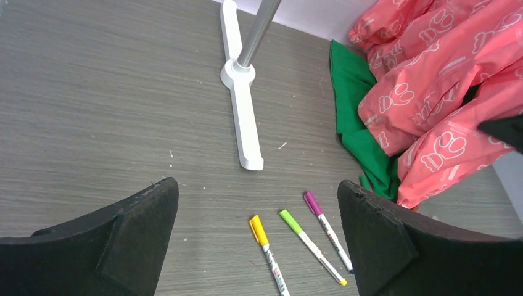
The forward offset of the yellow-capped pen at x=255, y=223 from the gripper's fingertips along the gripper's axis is eight centimetres.
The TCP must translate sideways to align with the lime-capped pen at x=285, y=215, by four centimetres to the right.
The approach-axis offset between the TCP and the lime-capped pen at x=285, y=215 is ten centimetres.
